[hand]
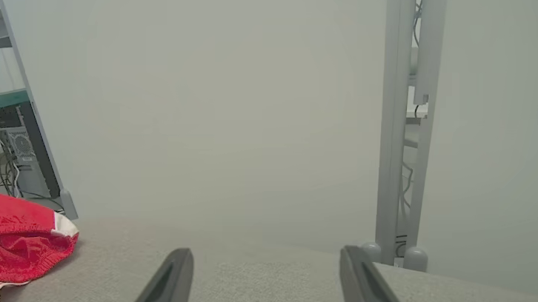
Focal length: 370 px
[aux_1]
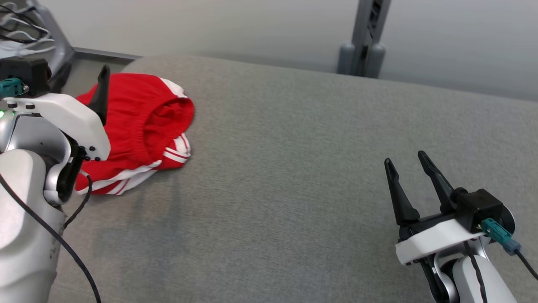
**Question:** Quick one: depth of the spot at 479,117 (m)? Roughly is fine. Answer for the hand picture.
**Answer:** Around 0.54m

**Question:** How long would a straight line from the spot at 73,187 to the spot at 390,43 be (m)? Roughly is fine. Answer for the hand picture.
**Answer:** Around 0.98m

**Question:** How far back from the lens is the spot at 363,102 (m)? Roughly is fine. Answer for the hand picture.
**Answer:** Around 0.61m

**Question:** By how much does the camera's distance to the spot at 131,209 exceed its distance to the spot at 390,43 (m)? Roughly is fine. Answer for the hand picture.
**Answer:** Around 0.41m

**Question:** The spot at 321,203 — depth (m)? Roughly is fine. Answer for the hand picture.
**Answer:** Around 0.69m

